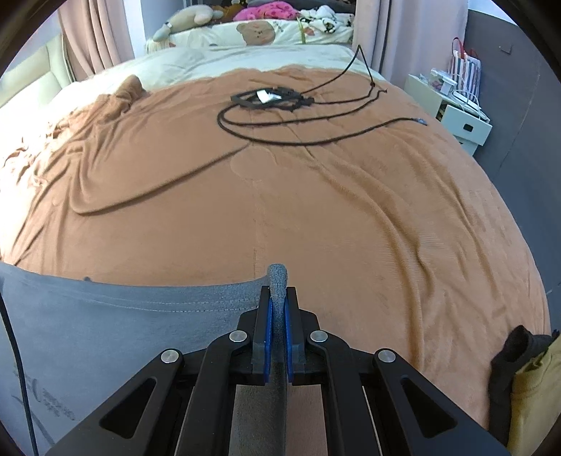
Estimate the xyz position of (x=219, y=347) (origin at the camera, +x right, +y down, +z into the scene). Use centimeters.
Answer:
(-2.1, 4.2, 6.9)

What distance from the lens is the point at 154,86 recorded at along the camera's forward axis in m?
0.474

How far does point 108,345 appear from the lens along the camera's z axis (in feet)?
0.395

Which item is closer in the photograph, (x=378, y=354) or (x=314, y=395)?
(x=378, y=354)

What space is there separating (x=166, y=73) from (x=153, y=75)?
0.061 metres

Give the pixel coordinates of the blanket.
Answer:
(353, 210)

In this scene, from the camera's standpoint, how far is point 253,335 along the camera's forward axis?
0.256 ft

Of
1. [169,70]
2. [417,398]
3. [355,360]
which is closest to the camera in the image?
[417,398]

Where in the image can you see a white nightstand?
(457, 112)

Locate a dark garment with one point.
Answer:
[515,357]

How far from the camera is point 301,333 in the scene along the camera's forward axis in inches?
3.03

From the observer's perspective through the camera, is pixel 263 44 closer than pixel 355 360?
No

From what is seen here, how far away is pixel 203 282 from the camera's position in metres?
0.153

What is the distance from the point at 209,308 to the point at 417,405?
133mm

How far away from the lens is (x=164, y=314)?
14.0cm

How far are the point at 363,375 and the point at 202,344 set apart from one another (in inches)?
4.17

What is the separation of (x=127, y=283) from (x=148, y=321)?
3.9cm

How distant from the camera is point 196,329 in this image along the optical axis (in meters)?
0.132

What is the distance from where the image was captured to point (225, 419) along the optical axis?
41 millimetres

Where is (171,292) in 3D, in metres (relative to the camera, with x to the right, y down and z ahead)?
(-0.080, 0.047, 0.146)
